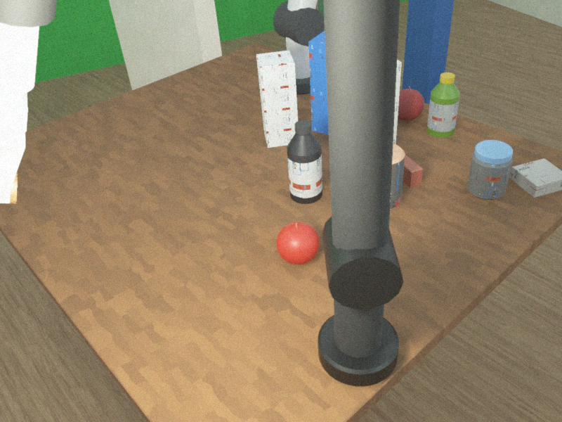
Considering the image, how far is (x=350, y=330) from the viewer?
0.677m

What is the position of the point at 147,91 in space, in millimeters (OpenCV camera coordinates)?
(-376, -336, 1500)

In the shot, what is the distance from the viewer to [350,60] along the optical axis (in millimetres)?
457

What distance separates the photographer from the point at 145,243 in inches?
38.44

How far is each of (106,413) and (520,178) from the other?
4.070 ft

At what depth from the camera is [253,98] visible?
4.661 feet

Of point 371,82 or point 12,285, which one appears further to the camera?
point 12,285

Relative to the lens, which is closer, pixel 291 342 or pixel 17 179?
pixel 291 342

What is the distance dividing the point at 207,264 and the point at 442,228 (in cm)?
42.1

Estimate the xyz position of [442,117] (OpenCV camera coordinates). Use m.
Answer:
(0.353, -0.205, 1.164)

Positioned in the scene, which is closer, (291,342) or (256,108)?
(291,342)

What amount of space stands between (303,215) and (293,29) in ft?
1.784

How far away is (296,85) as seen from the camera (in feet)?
4.590

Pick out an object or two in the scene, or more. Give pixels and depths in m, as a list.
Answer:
- bottle (443, 107): 1.149 m
- jar (489, 169): 0.961 m
- box (537, 177): 1.006 m

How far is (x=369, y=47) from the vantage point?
1.468 ft

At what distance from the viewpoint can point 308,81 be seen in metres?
1.397

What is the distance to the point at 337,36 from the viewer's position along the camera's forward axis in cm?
45.1

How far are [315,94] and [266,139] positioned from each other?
5.90 inches
